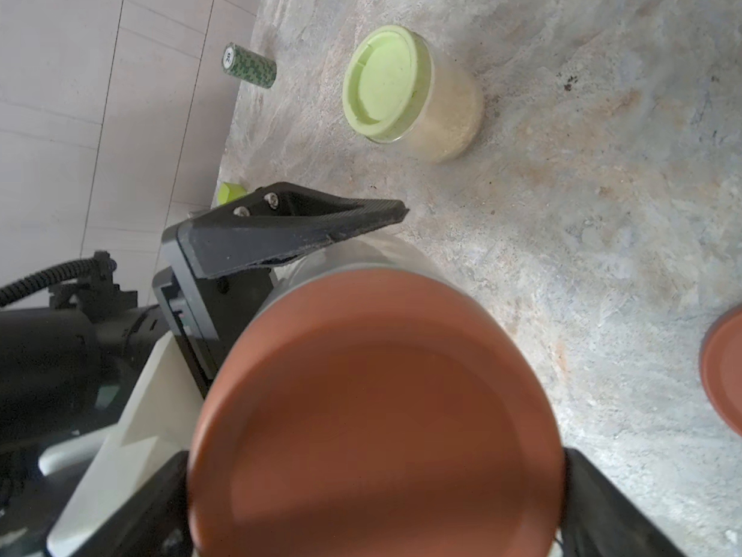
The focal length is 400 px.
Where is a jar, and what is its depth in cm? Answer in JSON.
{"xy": [412, 99], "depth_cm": 30.0}
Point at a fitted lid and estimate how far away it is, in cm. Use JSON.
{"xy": [388, 71], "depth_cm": 31.6}
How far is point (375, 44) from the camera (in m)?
0.326
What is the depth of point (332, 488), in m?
0.081
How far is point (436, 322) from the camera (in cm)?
8.0
